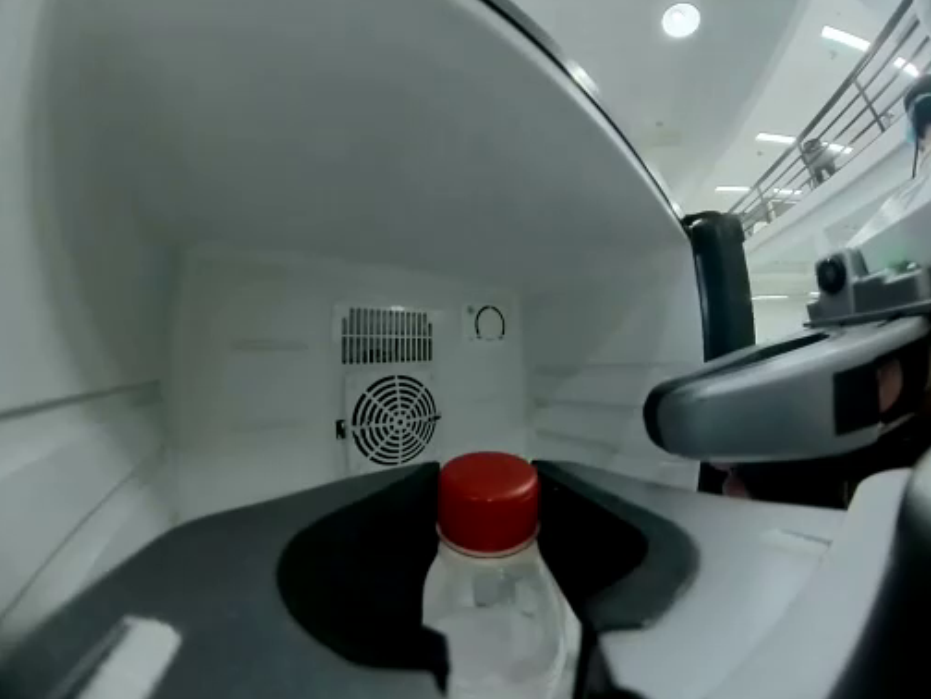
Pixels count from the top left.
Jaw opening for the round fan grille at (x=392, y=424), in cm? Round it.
Approximately 8 cm
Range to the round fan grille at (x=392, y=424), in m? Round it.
Approximately 0.23 m
